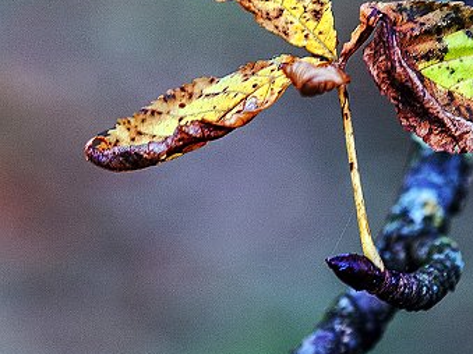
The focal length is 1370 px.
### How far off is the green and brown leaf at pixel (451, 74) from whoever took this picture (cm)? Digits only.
25.2

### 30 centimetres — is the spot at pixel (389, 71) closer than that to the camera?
yes

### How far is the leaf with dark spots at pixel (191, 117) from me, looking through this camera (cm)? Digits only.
24.1

